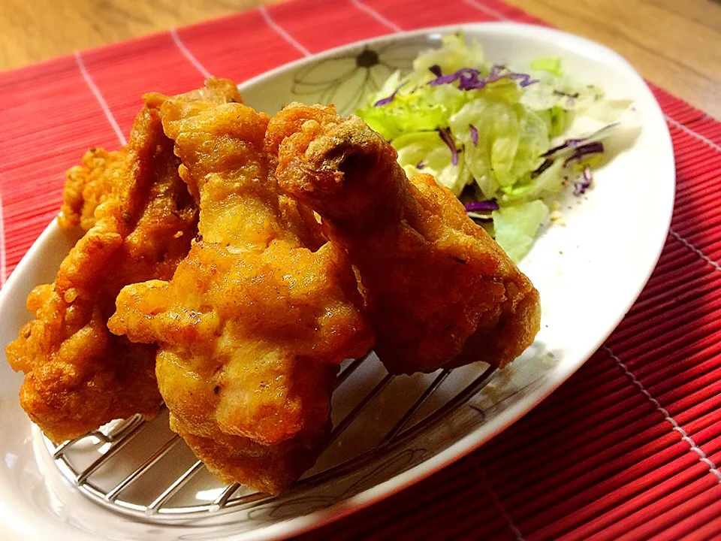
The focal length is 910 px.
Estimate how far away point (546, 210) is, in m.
0.329
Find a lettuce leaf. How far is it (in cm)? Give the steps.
Position in the image: (518, 227)
Opposite edges: (504, 250), (537, 199)
Span in the image = √((537 − 504)² + (250 − 199)²) = 61 px
Actual span ≈ 2.2 cm
Depth = focal length × actual span / span in the image = 910 × 2.2 / 61 = 32.8 cm
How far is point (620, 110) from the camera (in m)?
0.332
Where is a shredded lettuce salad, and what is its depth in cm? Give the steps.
Position in the image: (498, 133)
Opposite edges: (369, 97), (599, 164)
Span in the image = √((599 − 369)² + (164 − 97)²) = 240 px
Actual span ≈ 9.4 cm
Depth = focal length × actual span / span in the image = 910 × 9.4 / 240 = 35.6 cm
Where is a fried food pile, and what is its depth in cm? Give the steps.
Position in the image: (254, 282)
Opposite edges: (28, 308), (502, 252)
Span in the image = √((502 − 28)² + (308 − 252)²) = 477 px
Actual span ≈ 12.3 cm
Depth = focal length × actual span / span in the image = 910 × 12.3 / 477 = 23.5 cm
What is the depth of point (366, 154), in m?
0.215
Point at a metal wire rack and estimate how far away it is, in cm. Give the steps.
Position in the image: (230, 493)
Opposite edges: (65, 478), (482, 388)
Span in the image = √((482 − 65)² + (478 − 388)²) = 427 px
Actual span ≈ 11.6 cm
Depth = focal length × actual span / span in the image = 910 × 11.6 / 427 = 24.7 cm
